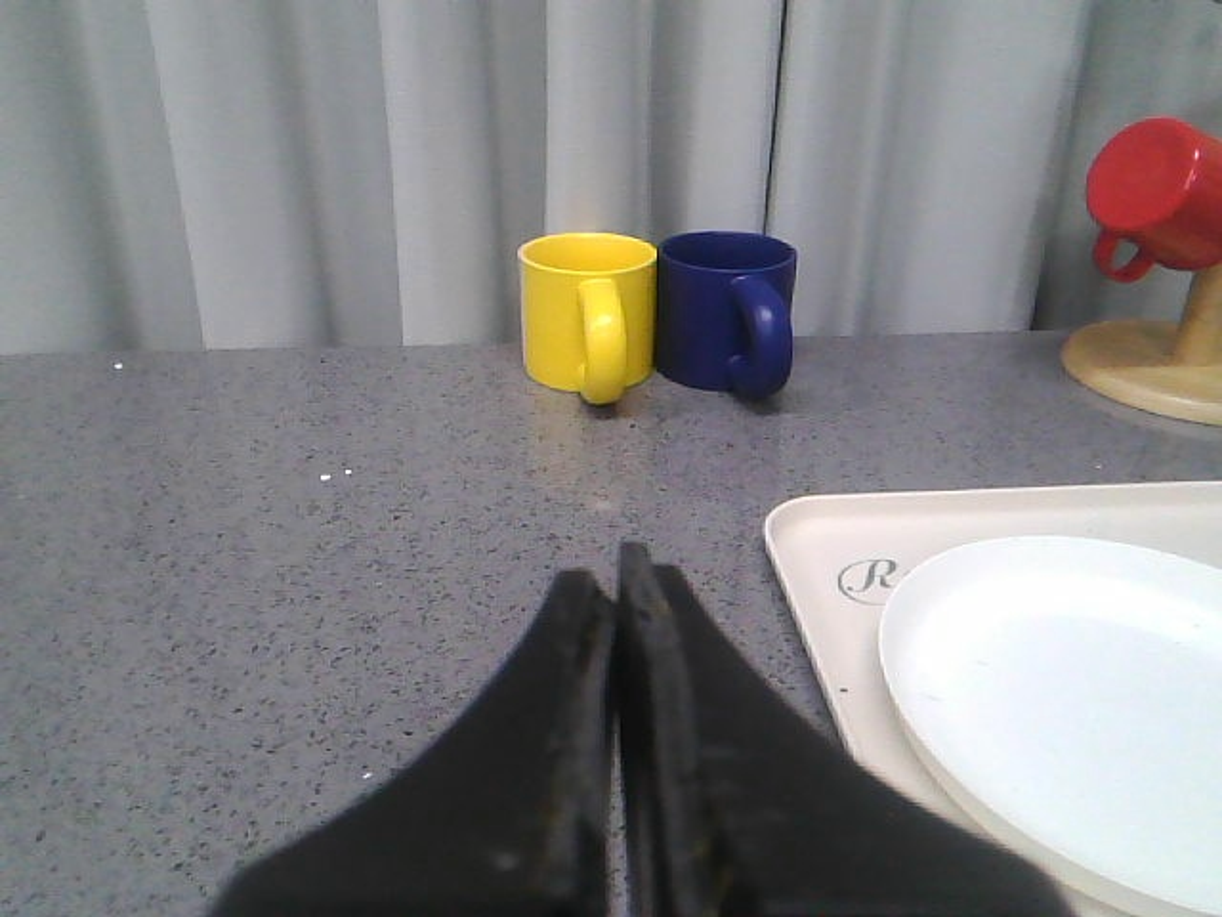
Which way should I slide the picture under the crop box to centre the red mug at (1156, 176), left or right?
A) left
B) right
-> A
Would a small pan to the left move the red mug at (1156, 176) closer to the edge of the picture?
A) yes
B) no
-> A
